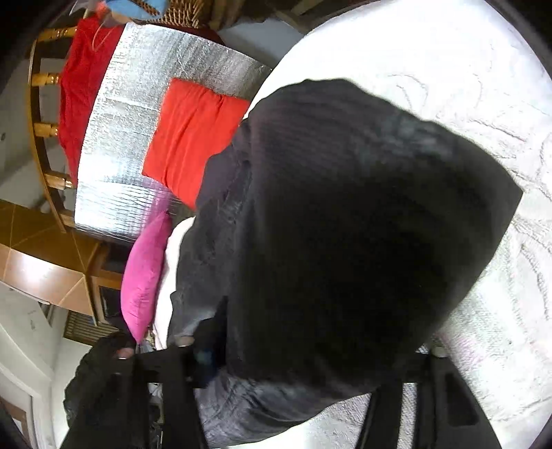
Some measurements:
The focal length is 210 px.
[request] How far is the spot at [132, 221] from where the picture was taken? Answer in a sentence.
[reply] Measured from the camera, the spot at [132, 221] is 82.3cm away.
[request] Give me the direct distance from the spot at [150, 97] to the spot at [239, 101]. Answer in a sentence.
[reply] Between the spot at [150, 97] and the spot at [239, 101], the distance is 38.0cm.
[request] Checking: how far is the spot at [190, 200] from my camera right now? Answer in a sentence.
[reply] From the lens, the spot at [190, 200] is about 64.2cm away.
